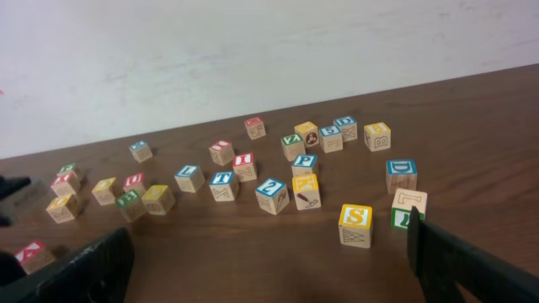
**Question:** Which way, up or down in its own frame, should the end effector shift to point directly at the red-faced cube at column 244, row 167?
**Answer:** down

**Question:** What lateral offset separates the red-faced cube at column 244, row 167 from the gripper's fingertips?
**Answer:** left: 0.034 m

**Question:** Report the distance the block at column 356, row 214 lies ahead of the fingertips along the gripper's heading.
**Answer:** 0.151 m

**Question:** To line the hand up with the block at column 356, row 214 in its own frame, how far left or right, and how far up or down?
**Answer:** right: 0.089 m, then down: 0.101 m

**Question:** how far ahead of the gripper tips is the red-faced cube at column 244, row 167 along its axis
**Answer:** 0.283 m

